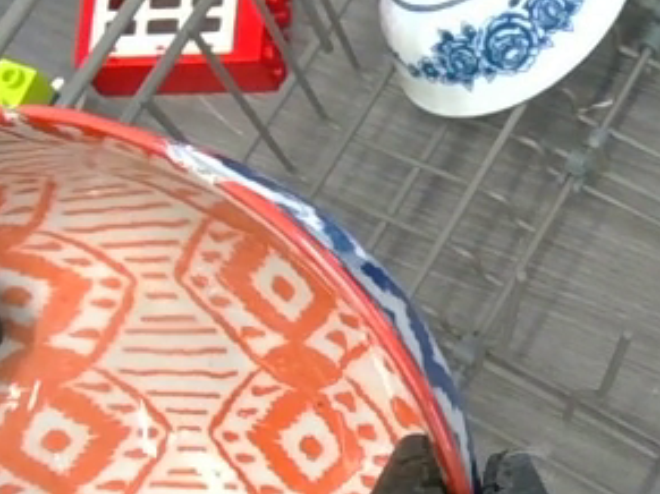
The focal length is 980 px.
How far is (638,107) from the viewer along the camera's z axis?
1.568 ft

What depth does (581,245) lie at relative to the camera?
462 millimetres

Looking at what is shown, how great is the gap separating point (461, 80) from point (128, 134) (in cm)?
29.3

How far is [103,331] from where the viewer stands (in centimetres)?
18.3

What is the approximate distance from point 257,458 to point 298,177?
13.20 inches

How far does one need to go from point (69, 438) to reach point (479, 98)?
266mm

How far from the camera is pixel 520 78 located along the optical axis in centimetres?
39.8

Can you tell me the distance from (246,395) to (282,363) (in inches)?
0.42

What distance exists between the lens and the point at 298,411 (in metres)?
0.175

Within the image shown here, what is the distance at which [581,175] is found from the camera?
428mm

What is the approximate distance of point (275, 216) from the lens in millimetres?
123

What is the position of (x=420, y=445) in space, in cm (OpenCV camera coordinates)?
(1.3, 2.9, 14.0)

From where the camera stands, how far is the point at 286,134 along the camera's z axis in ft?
1.707

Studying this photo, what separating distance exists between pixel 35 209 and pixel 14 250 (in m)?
0.011

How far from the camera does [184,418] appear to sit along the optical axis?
0.185 m

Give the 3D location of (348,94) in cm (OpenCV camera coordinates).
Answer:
(1.2, -7.8, 52.0)

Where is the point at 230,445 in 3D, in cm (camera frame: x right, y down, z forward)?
(-1.8, 3.7, 18.3)

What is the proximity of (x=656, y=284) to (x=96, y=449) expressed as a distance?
0.327 m
